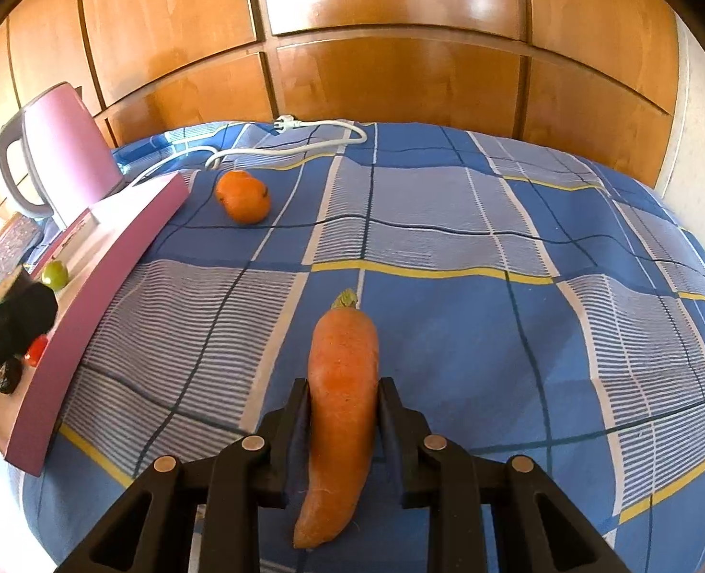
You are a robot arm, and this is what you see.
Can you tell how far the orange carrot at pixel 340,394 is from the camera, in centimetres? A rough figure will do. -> 10
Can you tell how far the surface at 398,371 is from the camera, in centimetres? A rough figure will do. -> 13
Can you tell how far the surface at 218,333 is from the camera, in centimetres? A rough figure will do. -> 15
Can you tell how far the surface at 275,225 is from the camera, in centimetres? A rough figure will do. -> 22
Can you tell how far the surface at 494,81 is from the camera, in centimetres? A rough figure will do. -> 33
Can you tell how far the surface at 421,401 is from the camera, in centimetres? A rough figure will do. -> 12
